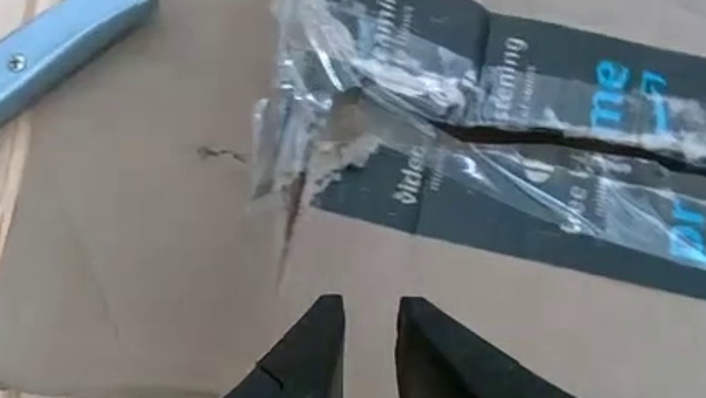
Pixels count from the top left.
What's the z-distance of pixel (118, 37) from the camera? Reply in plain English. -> The camera sees pixel (118, 37) at a depth of 284 millimeters.
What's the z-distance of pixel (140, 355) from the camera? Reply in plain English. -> The camera sees pixel (140, 355) at a depth of 254 millimeters.
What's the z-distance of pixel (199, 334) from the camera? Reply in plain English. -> The camera sees pixel (199, 334) at a depth of 258 millimeters.
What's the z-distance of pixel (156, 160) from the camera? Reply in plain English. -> The camera sees pixel (156, 160) at a depth of 273 millimeters.
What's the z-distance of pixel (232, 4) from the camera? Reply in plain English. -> The camera sees pixel (232, 4) at a depth of 292 millimeters.
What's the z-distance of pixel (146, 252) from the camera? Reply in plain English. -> The camera sees pixel (146, 252) at a depth of 264 millimeters.
